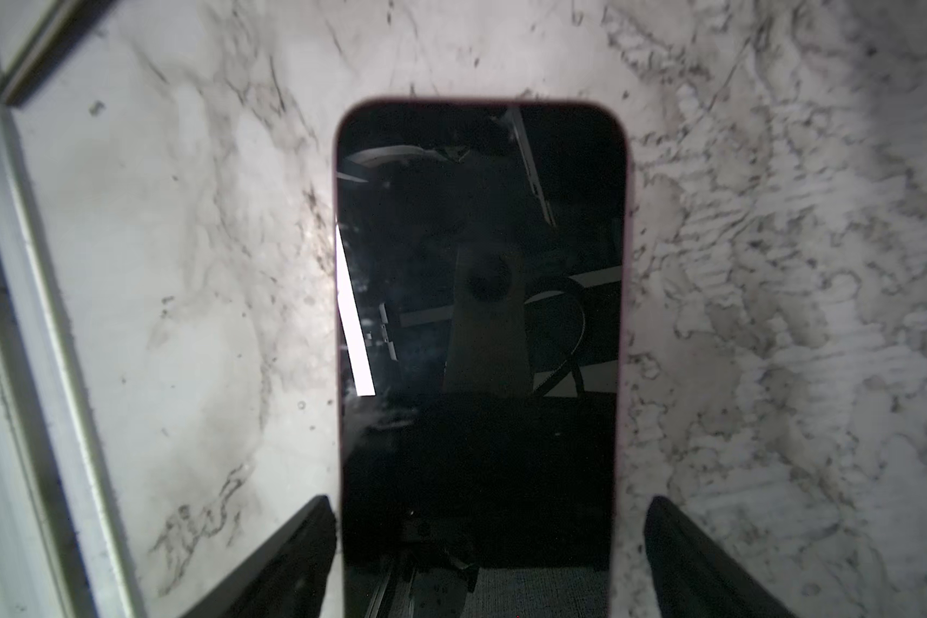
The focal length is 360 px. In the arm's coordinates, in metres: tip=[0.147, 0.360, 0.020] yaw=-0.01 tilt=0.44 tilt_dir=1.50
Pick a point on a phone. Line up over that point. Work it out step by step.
Phone: at (480, 192)
Spot straight below the gripper: (488, 504)
Offset right in the image: about -0.002 m
Offset up in the image: about 0.080 m
Image right, in the arm's axes = (cos(yaw), sin(yaw)) = (cos(-0.01), sin(-0.01)) = (1.000, -0.010)
Image up, in the arm's axes = (-sin(yaw), cos(yaw)) = (0.010, 1.000)
Move = offset right * image right + offset up * image up = -0.002 * (1.000, -0.010) + 0.080 * (0.010, 1.000) = (-0.001, 0.080) m
Goal = tip + move = (0.147, 0.360) + (-0.001, 0.080) = (0.146, 0.440) m
Length of the move = sqrt((-0.001)^2 + 0.080^2) = 0.080 m
Lined up to begin with (within 0.02 m)? 0.080 >= 0.02, so no
